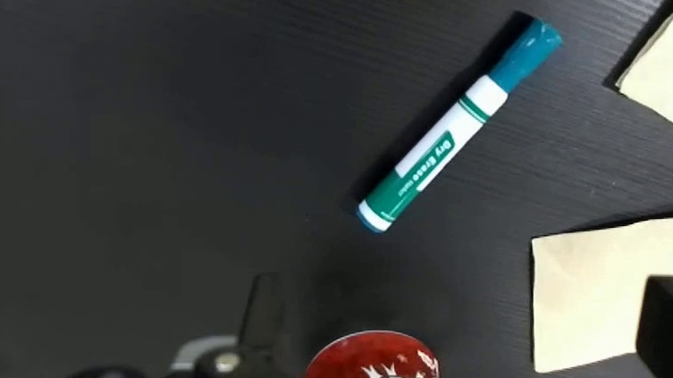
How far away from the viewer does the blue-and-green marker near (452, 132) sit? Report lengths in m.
roughly 0.330 m
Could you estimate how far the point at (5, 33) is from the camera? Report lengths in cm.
roughly 30.7 cm
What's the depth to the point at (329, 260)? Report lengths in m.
roughly 0.383 m
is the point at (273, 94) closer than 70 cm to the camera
yes
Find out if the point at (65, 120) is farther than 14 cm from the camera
yes
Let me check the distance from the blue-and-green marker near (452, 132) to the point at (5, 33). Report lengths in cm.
roughly 21.6 cm
